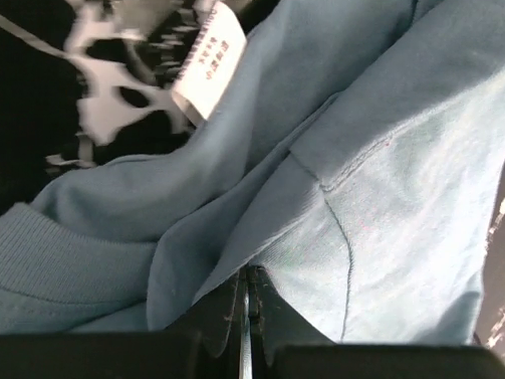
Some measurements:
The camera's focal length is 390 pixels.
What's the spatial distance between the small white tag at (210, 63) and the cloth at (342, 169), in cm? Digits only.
5.2
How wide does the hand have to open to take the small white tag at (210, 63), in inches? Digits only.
0.5
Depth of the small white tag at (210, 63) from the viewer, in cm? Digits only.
10.1
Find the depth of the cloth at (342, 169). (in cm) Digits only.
12.4
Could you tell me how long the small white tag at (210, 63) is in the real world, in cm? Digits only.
2.8
